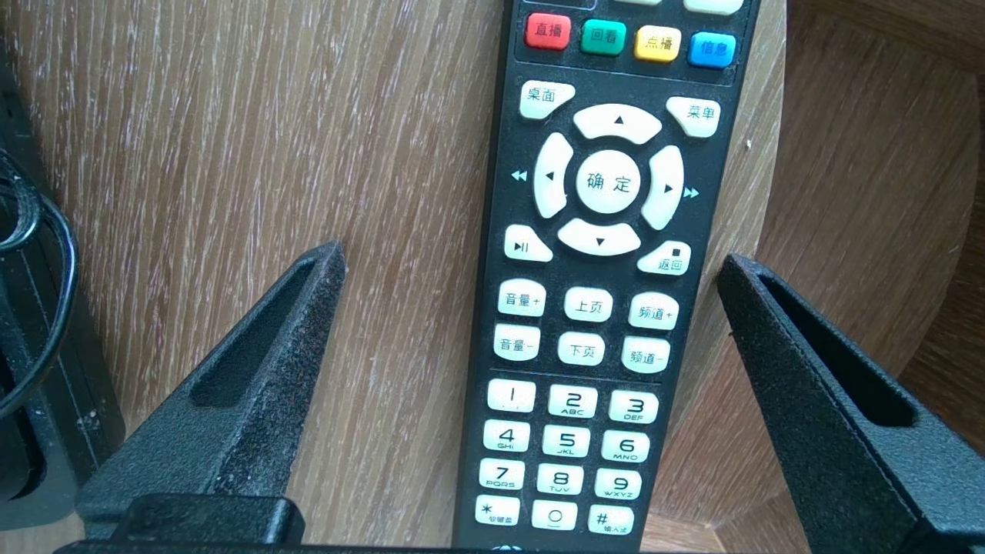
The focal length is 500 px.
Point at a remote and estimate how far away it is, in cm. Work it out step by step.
Pixel: (596, 307)
Edges: (479, 261), (698, 282)
Size in the image = √((698 − 479)² + (282 − 261)²) = 220 px
Physical size ≈ 4.9 cm
Depth = focal length × physical size ÷ size in the image = 500 × 4.9 ÷ 220 = 11.1 cm
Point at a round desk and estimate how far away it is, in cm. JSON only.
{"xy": [270, 138], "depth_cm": 12.3}
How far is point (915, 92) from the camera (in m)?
0.214
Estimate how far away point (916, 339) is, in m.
0.251
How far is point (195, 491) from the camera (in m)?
0.063
